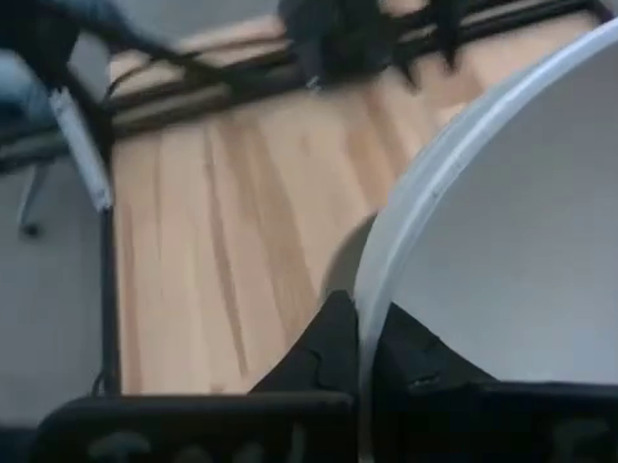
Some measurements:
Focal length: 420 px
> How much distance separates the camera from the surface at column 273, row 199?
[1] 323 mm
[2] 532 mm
2
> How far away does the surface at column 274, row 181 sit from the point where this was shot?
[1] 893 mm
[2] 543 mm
2
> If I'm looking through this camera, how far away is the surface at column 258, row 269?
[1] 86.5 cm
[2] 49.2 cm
2
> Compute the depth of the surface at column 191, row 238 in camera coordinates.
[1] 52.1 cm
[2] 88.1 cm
1
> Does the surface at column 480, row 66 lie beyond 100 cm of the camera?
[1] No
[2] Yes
1
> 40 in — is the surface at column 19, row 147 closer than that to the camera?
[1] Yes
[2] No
1
